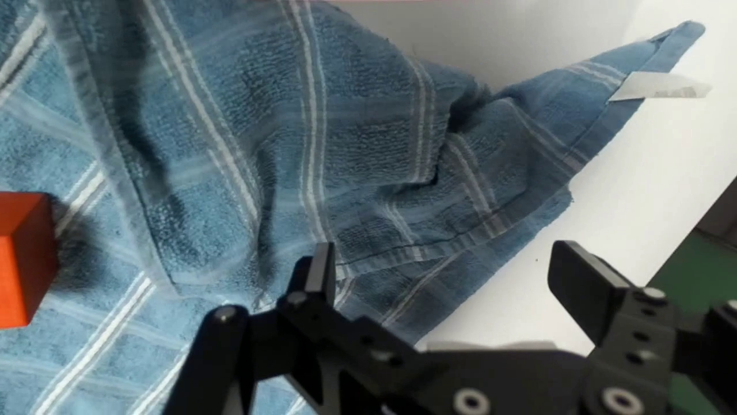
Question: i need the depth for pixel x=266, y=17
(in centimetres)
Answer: About 17.4 cm.

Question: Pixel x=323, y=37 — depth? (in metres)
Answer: About 0.181 m.

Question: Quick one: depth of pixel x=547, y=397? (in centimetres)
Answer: About 7.5 cm.

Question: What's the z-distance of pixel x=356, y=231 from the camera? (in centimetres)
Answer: About 27.2 cm.

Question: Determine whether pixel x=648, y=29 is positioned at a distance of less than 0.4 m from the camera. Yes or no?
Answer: Yes.

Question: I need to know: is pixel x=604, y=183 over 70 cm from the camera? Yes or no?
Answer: No.

